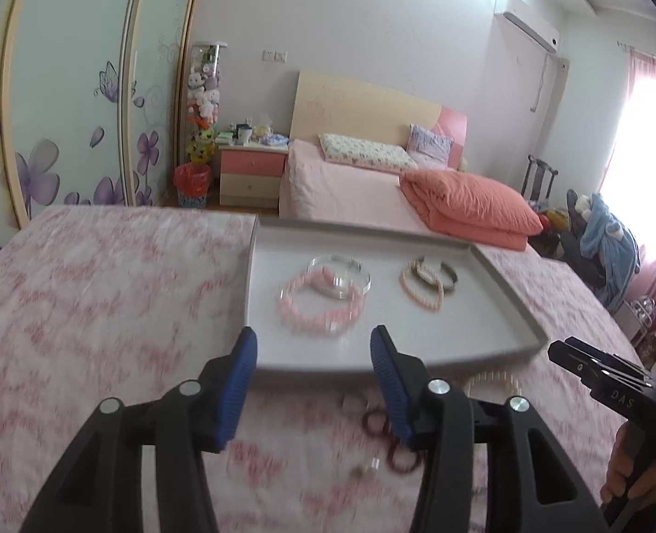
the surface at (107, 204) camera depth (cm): 103.3
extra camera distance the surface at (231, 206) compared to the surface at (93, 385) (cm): 176.4
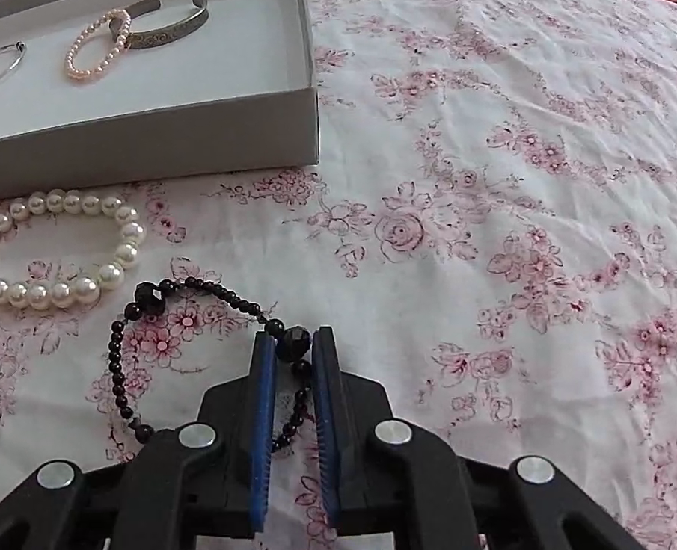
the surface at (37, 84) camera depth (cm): 21.7
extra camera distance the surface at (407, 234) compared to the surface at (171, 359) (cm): 2.7
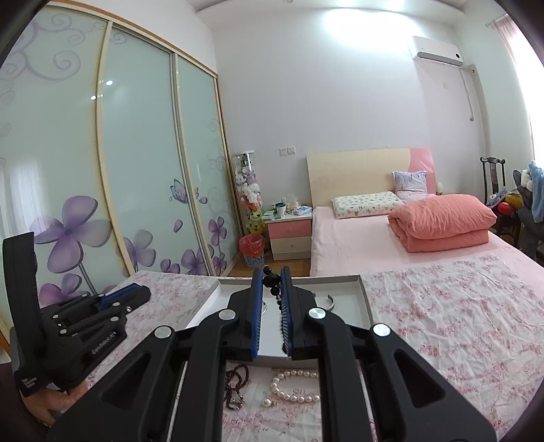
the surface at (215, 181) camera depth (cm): 204.7
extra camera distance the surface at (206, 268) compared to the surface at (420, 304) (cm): 146.9
